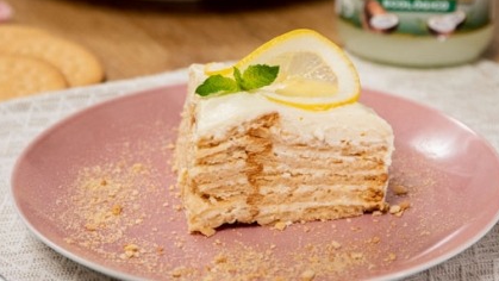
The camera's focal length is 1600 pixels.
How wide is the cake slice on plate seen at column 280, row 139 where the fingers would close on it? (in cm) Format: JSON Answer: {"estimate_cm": 8.6}
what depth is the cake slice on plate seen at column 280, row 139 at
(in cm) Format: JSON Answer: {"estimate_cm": 64.3}
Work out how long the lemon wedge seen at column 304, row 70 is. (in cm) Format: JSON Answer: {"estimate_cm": 6.3}
